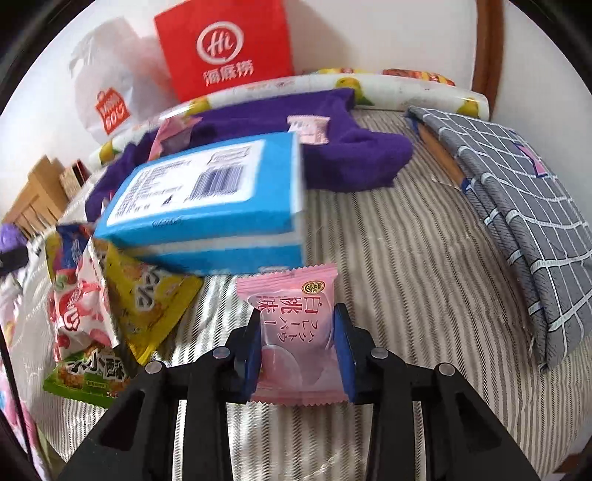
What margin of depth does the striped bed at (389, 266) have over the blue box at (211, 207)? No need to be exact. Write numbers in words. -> Thirty-four millimetres
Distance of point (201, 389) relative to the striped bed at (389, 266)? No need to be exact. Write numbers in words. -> One hundred twenty-seven millimetres
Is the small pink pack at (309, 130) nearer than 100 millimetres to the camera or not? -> No
